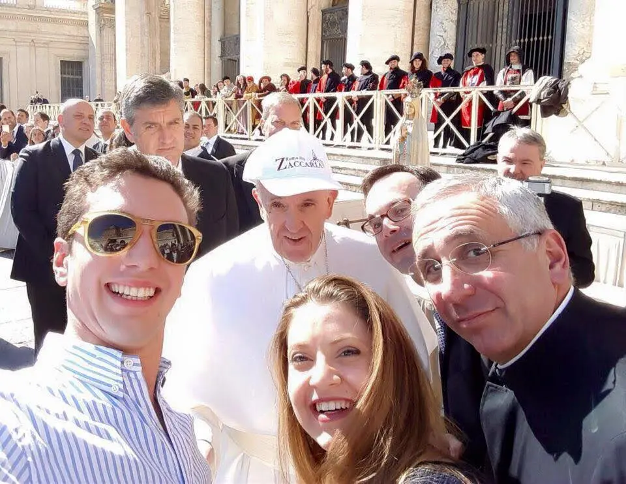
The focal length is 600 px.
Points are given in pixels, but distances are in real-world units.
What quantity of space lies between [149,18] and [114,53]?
27.0 ft

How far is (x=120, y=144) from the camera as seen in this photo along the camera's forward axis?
3.70 meters

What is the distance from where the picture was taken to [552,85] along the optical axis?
7.86 metres

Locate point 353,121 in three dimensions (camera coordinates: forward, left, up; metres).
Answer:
(12.56, -0.84, 2.53)

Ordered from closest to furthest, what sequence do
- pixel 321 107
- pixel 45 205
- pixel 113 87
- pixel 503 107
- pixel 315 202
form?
1. pixel 315 202
2. pixel 45 205
3. pixel 503 107
4. pixel 321 107
5. pixel 113 87

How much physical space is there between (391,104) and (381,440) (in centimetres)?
967

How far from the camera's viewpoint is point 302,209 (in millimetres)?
2152

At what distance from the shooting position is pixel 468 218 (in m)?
1.46

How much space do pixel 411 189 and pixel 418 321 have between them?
0.52m

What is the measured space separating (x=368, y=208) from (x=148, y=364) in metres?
1.29

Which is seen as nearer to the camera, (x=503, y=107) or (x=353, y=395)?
(x=353, y=395)

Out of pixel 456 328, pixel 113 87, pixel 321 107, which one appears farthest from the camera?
pixel 113 87

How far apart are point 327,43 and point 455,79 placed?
8.86 metres

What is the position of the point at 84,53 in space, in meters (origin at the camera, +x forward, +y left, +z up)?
(38.34, 14.65, 12.06)

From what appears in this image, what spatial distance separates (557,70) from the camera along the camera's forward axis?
444 inches

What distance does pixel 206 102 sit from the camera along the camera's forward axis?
16.3 metres

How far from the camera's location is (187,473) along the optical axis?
1.23 m

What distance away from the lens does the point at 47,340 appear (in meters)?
1.30

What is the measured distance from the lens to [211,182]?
3.53 metres

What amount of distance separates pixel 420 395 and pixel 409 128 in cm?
619

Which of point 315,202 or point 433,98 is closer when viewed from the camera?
point 315,202

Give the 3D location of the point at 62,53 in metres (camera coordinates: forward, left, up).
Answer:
(37.31, 15.60, 11.78)

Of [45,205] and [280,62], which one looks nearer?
[45,205]
